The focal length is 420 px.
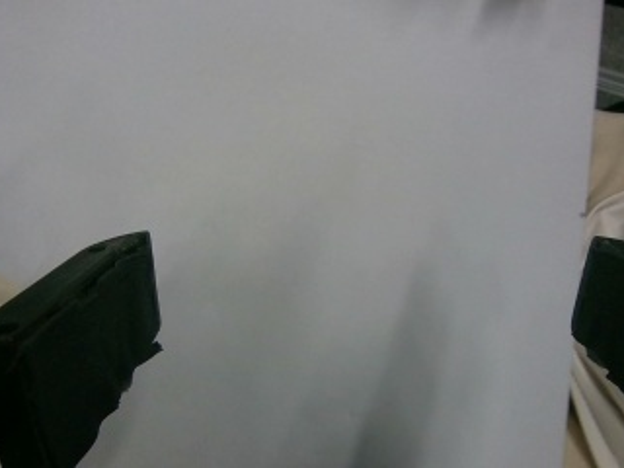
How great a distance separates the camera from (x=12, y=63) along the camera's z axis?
24.1cm

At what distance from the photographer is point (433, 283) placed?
0.580 feet

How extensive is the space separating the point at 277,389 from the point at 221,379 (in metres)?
0.021

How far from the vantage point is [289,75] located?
23.8 centimetres

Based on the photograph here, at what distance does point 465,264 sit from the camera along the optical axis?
0.182 metres

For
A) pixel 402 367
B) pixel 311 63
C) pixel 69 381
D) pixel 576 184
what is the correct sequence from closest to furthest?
pixel 69 381 < pixel 402 367 < pixel 576 184 < pixel 311 63

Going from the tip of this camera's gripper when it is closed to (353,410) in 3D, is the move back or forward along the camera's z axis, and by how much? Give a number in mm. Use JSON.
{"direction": "forward", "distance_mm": 40}

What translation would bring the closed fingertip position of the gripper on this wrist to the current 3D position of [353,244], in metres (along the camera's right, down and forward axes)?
(0.005, -0.002, 0.073)

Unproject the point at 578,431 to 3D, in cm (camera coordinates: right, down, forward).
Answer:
(12.7, 9.4, 19.5)

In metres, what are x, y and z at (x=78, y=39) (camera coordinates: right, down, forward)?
(-0.138, -0.115, 0.252)

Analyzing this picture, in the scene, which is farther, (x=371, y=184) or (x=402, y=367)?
(x=371, y=184)

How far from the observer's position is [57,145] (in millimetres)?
211

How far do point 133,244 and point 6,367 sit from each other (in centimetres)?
3.3

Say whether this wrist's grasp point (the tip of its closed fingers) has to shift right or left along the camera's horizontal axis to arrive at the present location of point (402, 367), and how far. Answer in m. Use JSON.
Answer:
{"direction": "right", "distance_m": 0.021}

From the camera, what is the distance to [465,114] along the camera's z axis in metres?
0.227

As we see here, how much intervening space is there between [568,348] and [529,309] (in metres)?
0.020

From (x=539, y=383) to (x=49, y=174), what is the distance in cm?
23.1

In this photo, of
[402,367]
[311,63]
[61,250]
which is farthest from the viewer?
[311,63]

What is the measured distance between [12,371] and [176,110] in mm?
190

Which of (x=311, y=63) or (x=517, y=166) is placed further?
(x=311, y=63)

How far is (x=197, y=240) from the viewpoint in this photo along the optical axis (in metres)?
0.185

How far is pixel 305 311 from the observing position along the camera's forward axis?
0.170 meters

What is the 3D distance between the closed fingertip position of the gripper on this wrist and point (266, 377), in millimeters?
72

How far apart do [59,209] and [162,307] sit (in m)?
0.071

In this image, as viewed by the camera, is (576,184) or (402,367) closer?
(402,367)

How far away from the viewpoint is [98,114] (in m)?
0.222

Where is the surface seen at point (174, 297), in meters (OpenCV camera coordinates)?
(-0.055, 0.026, 0.172)
